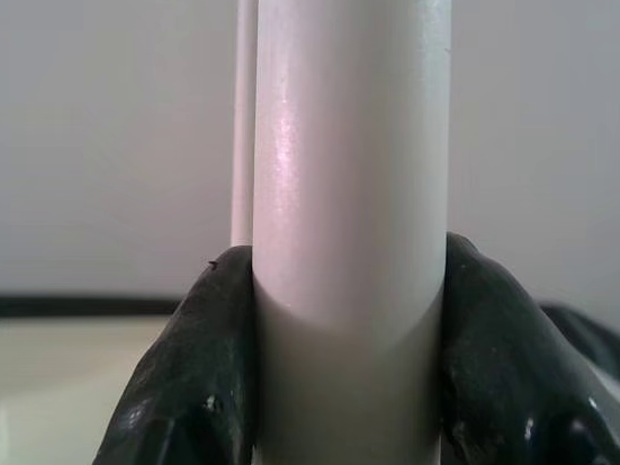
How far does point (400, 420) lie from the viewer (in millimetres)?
70

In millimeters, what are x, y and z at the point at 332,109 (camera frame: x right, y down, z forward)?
(3, -18, 66)

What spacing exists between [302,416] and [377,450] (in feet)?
0.04

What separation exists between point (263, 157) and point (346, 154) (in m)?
0.01

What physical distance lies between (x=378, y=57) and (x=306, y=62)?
1.0 cm

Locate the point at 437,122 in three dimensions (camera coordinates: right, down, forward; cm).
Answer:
(1.9, -1.7, 6.9)

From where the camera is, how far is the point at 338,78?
0.215 feet

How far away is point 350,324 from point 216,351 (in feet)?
0.06

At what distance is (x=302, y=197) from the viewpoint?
0.223ft

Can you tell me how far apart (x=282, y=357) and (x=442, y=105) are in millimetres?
46

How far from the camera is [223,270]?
76mm

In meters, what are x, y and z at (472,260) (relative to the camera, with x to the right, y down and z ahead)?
(0.026, 0.004, 0.073)

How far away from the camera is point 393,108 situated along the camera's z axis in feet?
0.22

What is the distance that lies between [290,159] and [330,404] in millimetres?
37

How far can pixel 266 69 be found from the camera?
7.2 centimetres

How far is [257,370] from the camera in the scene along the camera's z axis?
2.88 inches

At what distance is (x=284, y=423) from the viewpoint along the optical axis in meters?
0.07

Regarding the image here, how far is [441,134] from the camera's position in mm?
71
